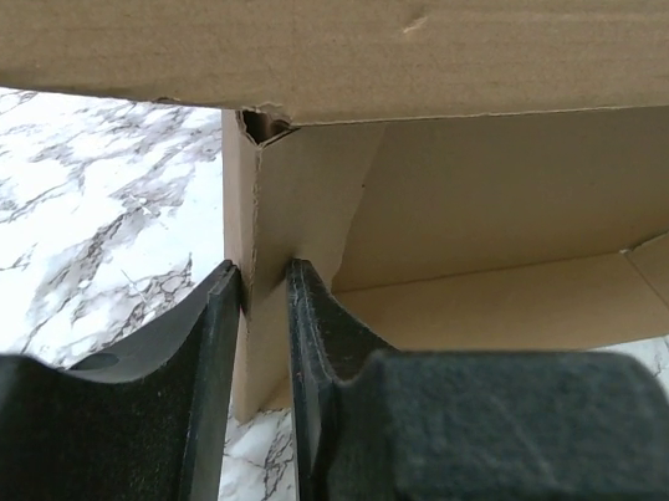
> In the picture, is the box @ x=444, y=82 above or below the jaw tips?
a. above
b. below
a. above
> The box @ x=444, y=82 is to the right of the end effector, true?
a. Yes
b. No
a. Yes
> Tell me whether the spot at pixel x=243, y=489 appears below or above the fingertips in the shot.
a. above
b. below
b. below
